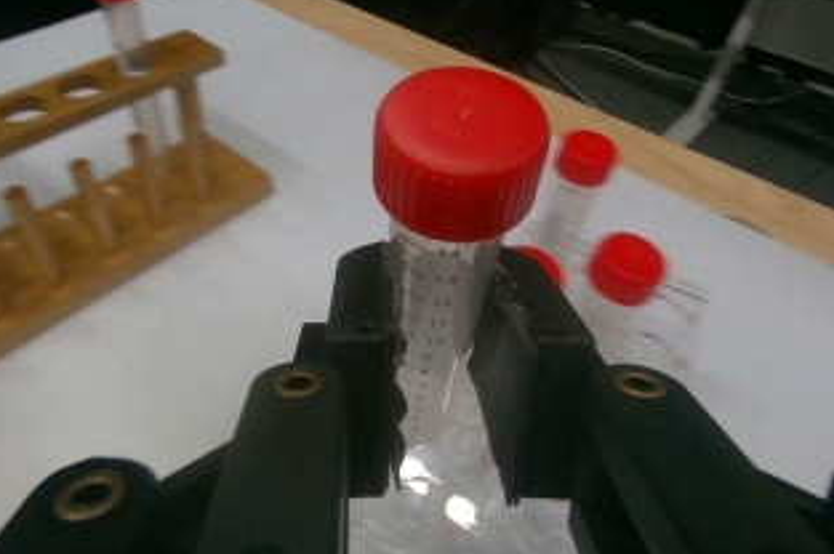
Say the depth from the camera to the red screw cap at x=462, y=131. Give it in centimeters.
Around 5.4 cm.
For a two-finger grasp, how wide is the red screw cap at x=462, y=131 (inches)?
Around 0.6 in.
